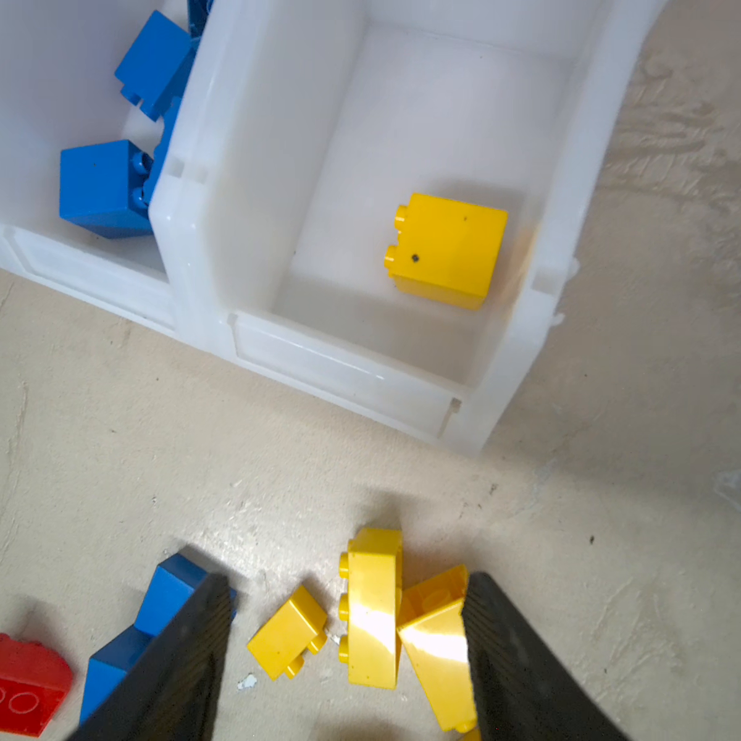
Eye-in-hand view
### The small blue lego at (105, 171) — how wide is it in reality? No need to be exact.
4 centimetres.

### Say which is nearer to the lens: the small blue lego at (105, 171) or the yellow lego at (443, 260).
The yellow lego.

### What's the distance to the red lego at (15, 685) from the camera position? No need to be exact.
21 centimetres.

